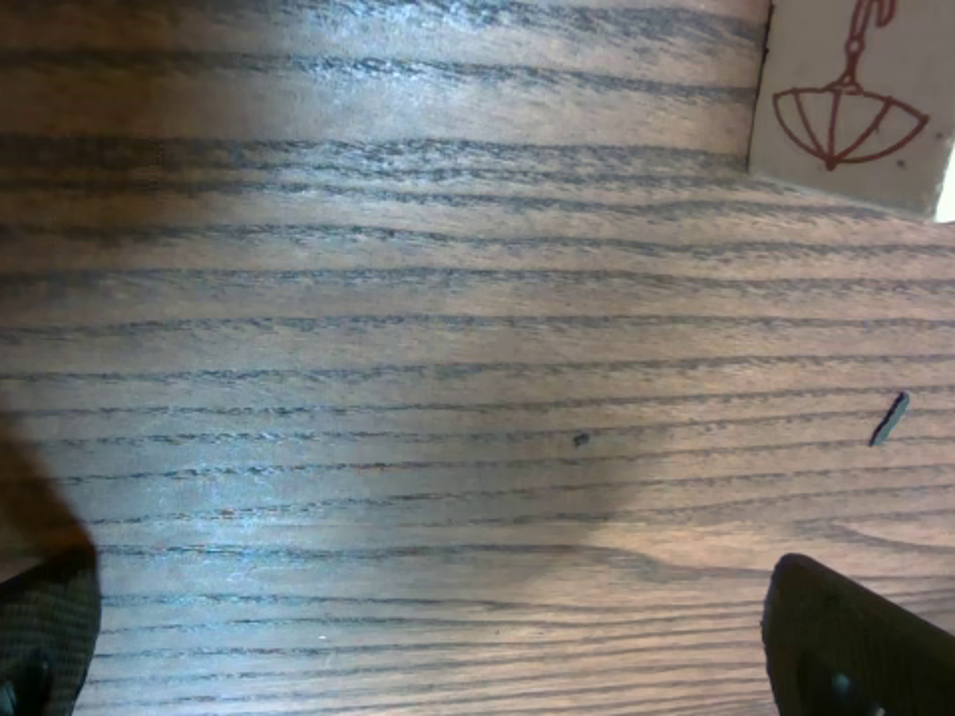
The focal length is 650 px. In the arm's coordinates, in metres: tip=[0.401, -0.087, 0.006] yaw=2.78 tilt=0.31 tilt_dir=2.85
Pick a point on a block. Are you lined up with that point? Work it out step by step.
Block: at (906, 90)
Spot straight below the gripper: (385, 517)
Gap right in the image ≈ 0.055 m
Gap up in the image ≈ 0.069 m
Image right, in the arm's axes = (cos(yaw), sin(yaw)) = (cos(2.78), sin(2.78)) = (-0.935, 0.354)
Image up, in the arm's axes = (-sin(yaw), cos(yaw)) = (-0.354, -0.935)
Move = gap right × image right + gap up × image up = 0.055 × (-0.935, 0.354) + 0.069 × (-0.354, -0.935) = (-0.076, -0.045) m
New position = tip + move = (0.401, -0.087) + (-0.076, -0.045) = (0.325, -0.132) m
Length of the move = √((-0.076)² + (-0.045)²) = 0.088 m
Lined up (within 0.02 m)? 0.088 ≥ 0.02, so no
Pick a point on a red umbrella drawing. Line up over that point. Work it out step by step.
Red umbrella drawing: at (848, 126)
Spot straight below the gripper: (385, 517)
Gap right in the image ≈ 0.055 m
Gap up in the image ≈ 0.065 m
Image right, in the arm's axes = (cos(yaw), sin(yaw)) = (cos(2.78), sin(2.78)) = (-0.935, 0.354)
Image up, in the arm's axes = (-sin(yaw), cos(yaw)) = (-0.354, -0.935)
Move = gap right × image right + gap up × image up = 0.055 × (-0.935, 0.354) + 0.065 × (-0.354, -0.935) = (-0.074, -0.041) m
New position = tip + move = (0.401, -0.087) + (-0.074, -0.041) = (0.327, -0.128) m
Length of the move = √((-0.074)² + (-0.041)²) = 0.085 m
Lined up before the move (within 0.02 m)? 0.085 ≥ 0.02, so no
